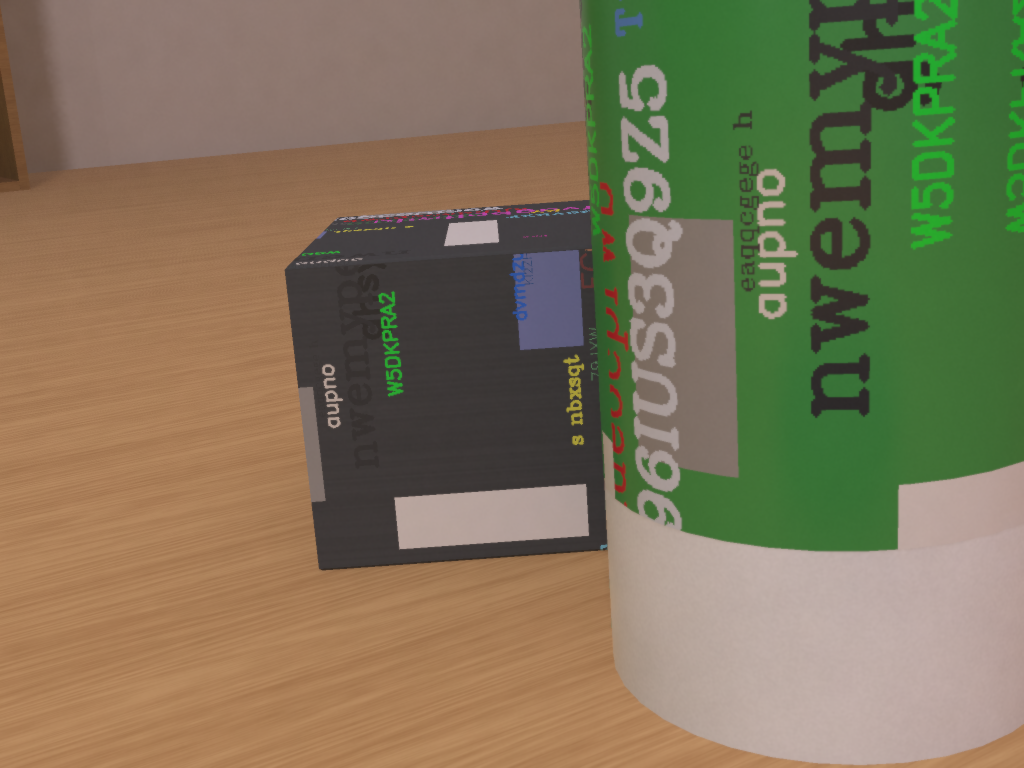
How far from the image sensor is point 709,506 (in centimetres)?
21.0

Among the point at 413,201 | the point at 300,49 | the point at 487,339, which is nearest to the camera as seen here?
the point at 487,339

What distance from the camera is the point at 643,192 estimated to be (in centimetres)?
20.5

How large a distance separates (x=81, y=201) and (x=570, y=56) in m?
1.564

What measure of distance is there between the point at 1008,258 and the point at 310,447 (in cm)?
17.4

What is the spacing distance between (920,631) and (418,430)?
138 millimetres

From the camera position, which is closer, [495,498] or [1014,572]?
[1014,572]

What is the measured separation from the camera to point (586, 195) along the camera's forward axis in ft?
3.902

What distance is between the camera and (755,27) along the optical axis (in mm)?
185

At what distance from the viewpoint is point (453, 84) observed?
8.854 ft

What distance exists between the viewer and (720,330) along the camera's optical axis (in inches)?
7.87

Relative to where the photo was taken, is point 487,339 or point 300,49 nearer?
point 487,339

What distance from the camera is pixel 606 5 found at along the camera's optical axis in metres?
0.205

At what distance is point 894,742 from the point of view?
0.210 metres

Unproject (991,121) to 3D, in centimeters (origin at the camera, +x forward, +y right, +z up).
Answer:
(18.6, 7.4, 4.0)

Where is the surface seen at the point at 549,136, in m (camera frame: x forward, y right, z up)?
(2.308, 0.072, 0.472)

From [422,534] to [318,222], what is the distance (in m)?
0.842
